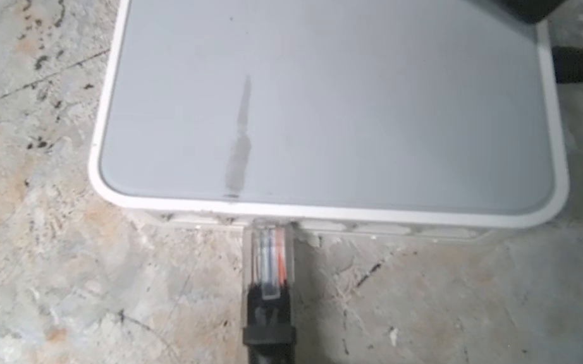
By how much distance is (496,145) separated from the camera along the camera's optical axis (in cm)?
9.3

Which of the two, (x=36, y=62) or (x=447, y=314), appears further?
(x=36, y=62)

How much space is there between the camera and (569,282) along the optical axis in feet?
0.346

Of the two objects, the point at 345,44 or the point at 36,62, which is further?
the point at 36,62

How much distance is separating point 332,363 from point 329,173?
4.3 centimetres

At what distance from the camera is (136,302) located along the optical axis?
0.109 meters

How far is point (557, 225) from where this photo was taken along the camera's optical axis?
109 millimetres

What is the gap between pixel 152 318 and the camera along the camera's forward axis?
108 millimetres

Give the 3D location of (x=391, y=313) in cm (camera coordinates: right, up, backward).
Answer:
(2.4, -2.9, -10.5)

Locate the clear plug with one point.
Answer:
(269,261)

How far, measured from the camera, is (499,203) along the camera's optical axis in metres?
0.090

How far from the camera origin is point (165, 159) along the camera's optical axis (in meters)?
0.096

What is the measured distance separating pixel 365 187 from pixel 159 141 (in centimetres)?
4.8

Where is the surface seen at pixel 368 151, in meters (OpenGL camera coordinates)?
(0.017, 0.006, -0.094)

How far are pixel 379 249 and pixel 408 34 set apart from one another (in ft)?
0.163

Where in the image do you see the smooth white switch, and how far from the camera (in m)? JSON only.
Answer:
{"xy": [332, 81], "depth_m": 0.100}

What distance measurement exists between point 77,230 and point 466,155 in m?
0.100

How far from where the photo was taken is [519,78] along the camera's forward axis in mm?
96
